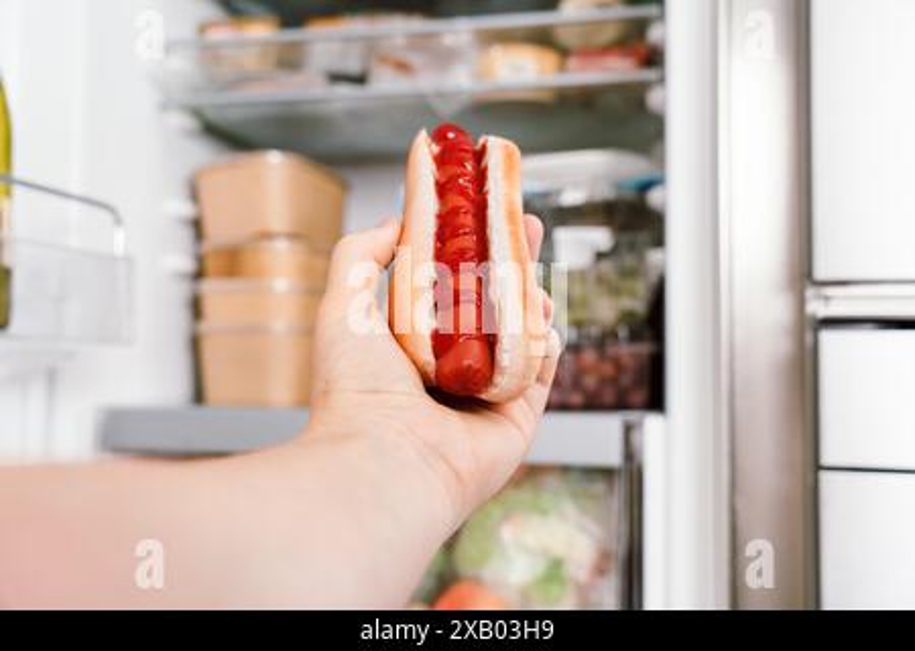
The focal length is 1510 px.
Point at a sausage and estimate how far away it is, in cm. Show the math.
Pixel: (460, 257)
Edges: (454, 125), (464, 393)
Span in the image = sqrt((464 - 454)^2 + (393 - 125)^2) = 268 px
Actual span ≈ 12.8 cm
Depth = focal length * actual span / span in the image = 1510 * 12.8 / 268 = 72.1 cm
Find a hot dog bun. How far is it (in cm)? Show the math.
Pixel: (503, 275)
Edges: (423, 131), (497, 401)
Span in the image = sqrt((497 - 423)^2 + (401 - 131)^2) = 280 px
Actual span ≈ 13.5 cm
Depth = focal length * actual span / span in the image = 1510 * 13.5 / 280 = 72.8 cm
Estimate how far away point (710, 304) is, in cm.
98.8
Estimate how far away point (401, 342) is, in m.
0.736
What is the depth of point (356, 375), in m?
0.736
